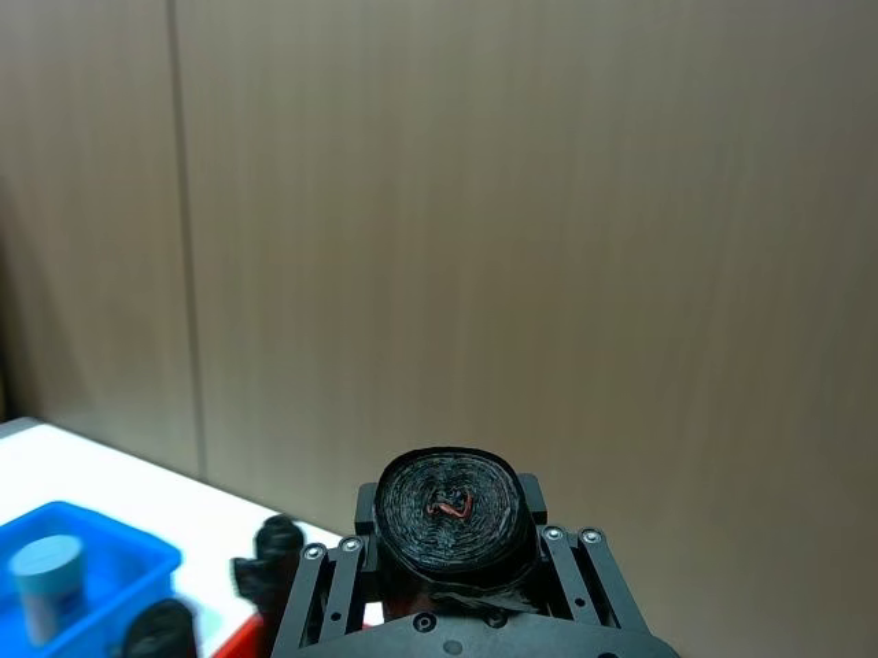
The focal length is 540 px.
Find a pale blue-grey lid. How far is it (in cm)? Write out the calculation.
Position in the image: (47, 568)
Edges: (46, 538), (46, 592)
Size in pixels = 592 − 538 = 54 px
Actual size ≈ 4.7 cm
Depth = focal length × actual size ÷ size in pixels = 540 × 4.7 ÷ 54 = 47.0 cm
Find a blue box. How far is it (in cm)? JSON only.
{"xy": [129, 562], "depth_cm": 50.6}
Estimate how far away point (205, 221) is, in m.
0.611
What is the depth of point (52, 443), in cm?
78.4
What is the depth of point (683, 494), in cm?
45.1
